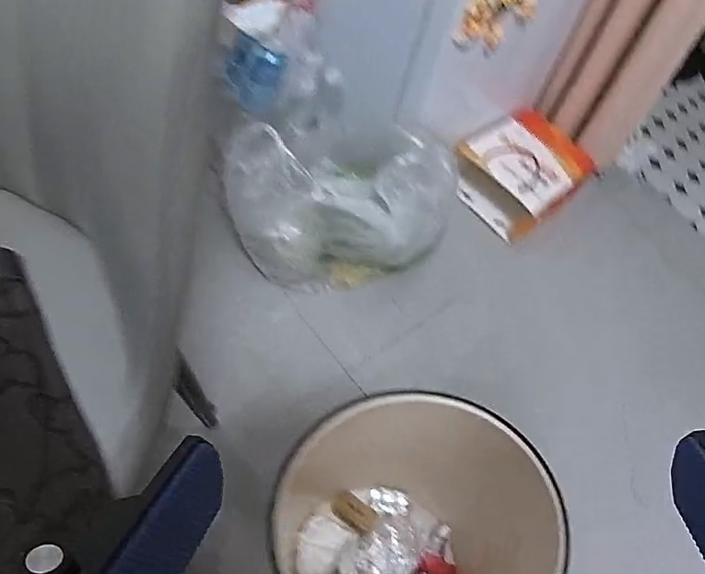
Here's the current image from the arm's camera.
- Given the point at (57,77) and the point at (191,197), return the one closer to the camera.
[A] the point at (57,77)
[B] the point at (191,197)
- B
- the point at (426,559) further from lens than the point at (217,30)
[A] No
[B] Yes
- B
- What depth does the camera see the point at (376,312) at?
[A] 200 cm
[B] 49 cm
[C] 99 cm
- C
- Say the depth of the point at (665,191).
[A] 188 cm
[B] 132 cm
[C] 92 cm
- B
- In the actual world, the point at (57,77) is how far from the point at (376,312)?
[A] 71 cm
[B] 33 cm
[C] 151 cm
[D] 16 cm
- A
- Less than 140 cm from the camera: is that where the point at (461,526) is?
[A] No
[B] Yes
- B
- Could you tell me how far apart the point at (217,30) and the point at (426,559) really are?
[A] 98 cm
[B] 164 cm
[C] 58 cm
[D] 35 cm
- C
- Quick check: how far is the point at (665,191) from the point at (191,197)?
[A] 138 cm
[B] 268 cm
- A
